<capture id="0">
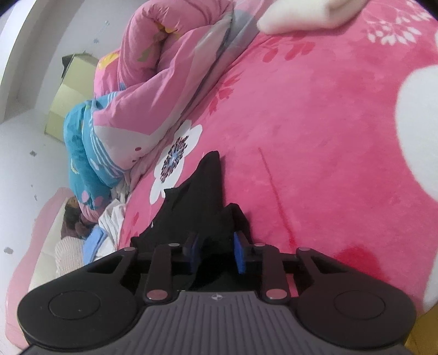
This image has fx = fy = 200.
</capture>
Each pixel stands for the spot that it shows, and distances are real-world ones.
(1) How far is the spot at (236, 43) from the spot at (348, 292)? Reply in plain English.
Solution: Best guess: 56.2 cm.
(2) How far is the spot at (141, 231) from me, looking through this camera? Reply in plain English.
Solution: I'd say 48.6 cm.
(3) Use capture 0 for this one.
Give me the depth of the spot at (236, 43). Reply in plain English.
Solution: Approximately 43.6 cm.
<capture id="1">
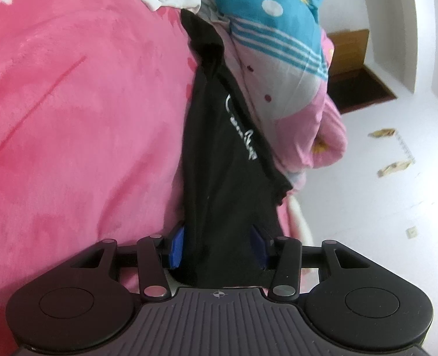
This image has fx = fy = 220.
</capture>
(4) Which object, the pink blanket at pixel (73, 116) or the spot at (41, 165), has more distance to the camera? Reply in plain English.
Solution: The farther one is the pink blanket at pixel (73, 116).
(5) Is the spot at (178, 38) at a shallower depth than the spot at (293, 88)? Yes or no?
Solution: yes
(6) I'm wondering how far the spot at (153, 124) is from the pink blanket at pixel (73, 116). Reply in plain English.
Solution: About 7.6 cm.
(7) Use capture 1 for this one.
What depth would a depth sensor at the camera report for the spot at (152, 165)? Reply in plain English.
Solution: I'd estimate 14.9 cm.
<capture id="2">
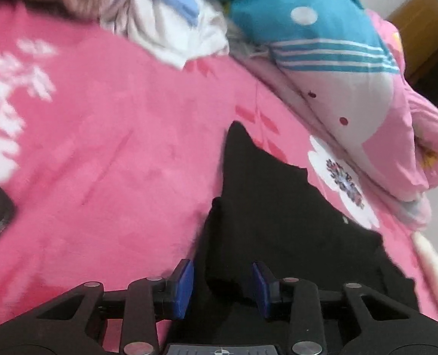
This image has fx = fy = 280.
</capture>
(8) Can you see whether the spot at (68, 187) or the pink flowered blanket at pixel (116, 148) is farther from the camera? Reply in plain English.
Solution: Farther: the pink flowered blanket at pixel (116, 148)
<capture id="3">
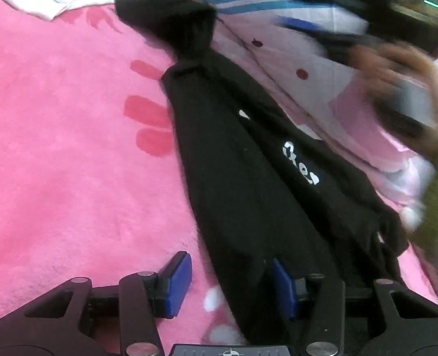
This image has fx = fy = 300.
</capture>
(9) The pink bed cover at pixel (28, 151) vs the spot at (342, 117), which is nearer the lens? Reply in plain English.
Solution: It's the pink bed cover at pixel (28, 151).
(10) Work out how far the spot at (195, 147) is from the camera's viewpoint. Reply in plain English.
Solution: Estimated at 21.2 cm.
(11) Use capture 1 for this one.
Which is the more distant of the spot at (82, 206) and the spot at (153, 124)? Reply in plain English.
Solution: The spot at (153, 124) is further.
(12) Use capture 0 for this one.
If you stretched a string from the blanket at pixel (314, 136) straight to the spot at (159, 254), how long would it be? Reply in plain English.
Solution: They're about 15.3 cm apart.
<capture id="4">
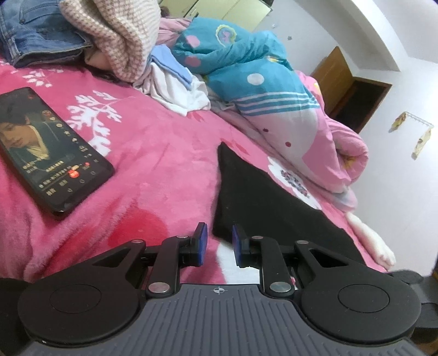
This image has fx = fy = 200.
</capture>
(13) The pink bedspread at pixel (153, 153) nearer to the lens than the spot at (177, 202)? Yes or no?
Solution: no
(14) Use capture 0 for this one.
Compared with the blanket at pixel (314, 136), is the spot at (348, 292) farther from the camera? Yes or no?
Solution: no
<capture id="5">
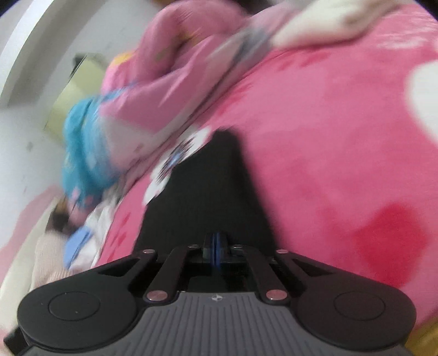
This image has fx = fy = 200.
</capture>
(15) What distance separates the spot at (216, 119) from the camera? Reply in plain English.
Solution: Roughly 43.0 cm.
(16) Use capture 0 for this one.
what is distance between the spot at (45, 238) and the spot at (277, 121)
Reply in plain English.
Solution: Approximately 168.4 cm.
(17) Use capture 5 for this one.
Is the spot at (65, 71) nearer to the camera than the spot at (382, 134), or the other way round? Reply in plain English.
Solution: I'd say the spot at (382, 134).
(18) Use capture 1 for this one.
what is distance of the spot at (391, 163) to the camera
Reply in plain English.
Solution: That's 142.2 cm.
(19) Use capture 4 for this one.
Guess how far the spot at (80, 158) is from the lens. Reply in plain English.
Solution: It's 13.5 cm away.
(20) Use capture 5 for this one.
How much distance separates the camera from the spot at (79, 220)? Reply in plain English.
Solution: Around 93.2 cm.
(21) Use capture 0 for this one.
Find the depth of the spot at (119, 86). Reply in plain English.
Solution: The spot at (119, 86) sits about 53.8 cm away.
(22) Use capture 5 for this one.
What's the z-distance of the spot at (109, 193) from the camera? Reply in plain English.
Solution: 79.0 cm or so.
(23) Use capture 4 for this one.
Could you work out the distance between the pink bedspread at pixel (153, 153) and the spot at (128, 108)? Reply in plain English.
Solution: They're about 11.7 cm apart.
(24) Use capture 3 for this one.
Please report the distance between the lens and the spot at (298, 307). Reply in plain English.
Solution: It's 9.3 cm away.
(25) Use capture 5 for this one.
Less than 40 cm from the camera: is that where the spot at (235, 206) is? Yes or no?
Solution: yes
